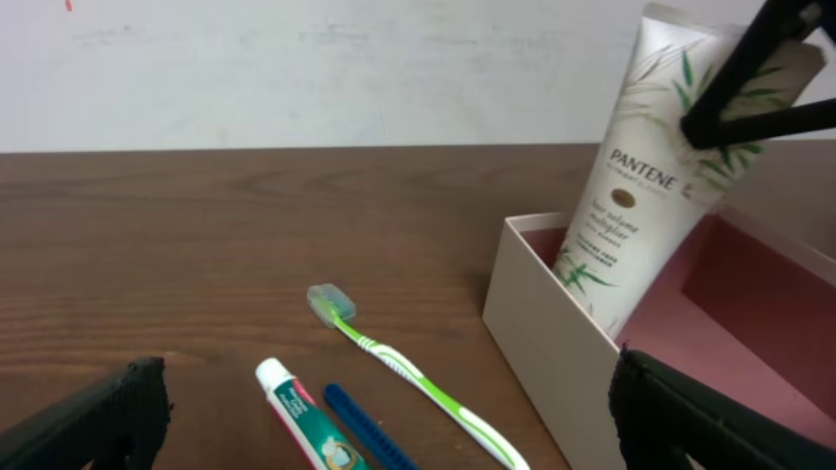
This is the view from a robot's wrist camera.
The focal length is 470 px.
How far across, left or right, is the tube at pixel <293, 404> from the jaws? left: 4.9cm
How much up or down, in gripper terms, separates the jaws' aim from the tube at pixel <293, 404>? down: 13.8cm
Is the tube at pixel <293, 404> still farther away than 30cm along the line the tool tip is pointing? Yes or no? no
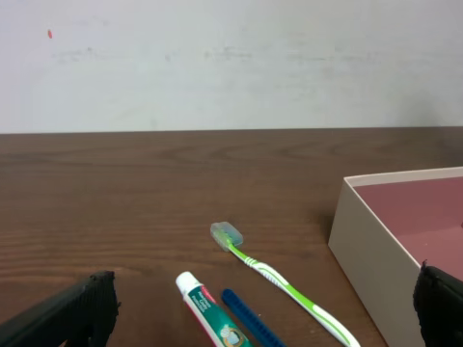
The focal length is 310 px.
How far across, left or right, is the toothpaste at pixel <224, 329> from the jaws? left: 2.7cm
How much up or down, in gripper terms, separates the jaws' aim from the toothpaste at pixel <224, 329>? down: 14.1cm
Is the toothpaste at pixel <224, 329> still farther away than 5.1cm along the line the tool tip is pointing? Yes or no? yes
